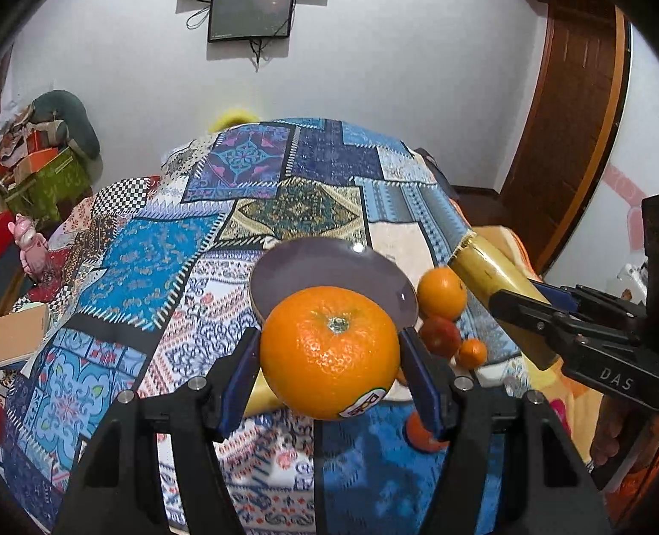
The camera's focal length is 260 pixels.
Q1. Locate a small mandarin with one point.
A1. (472, 353)

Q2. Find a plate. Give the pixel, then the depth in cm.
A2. (288, 267), 32 cm

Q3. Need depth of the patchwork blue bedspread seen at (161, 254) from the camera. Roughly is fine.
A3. It's roughly 33 cm from the lens.

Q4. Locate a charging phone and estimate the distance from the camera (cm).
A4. This photo doesn't show any charging phone.

